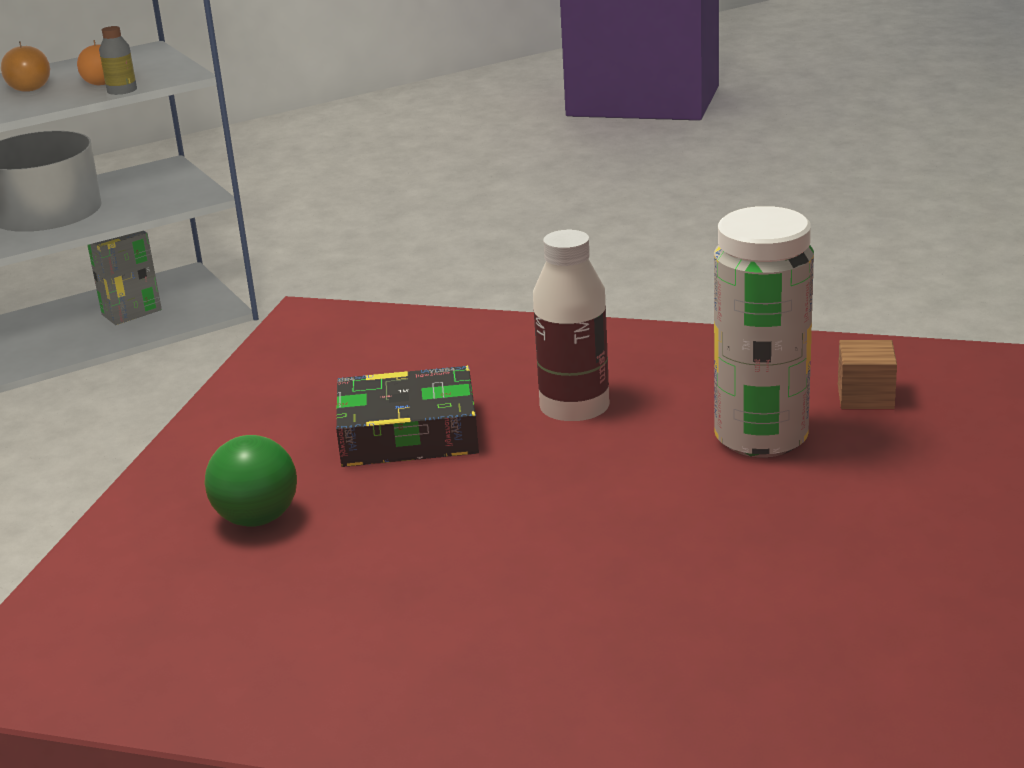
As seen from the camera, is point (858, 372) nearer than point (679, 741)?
No

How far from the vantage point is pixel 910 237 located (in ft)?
10.050

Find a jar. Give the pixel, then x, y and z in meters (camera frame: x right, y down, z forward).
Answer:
(762, 330), at (0.154, -0.033, 0.967)

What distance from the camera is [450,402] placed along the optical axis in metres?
1.045

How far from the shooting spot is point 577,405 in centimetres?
106.8

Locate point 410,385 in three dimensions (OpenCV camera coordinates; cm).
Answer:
(-6.9, 0.1, 107.0)

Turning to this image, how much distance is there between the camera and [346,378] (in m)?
1.085

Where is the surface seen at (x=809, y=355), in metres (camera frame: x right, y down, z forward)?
(0.189, -0.018, 0.995)

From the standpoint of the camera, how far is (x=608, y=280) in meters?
2.975

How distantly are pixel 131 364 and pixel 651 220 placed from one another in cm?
109.7

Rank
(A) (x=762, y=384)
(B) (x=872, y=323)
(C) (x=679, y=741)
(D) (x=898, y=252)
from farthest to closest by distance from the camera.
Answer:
(D) (x=898, y=252), (B) (x=872, y=323), (A) (x=762, y=384), (C) (x=679, y=741)

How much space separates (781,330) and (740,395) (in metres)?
0.053

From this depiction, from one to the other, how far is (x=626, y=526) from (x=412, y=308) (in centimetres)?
36.0

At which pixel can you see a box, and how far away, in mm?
(406,416), 1032 mm

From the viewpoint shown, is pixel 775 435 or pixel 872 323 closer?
pixel 775 435

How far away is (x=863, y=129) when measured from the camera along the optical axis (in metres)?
3.619

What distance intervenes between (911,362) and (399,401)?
0.367 meters

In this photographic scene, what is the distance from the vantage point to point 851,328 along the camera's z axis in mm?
2735

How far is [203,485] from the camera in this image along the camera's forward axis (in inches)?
40.55
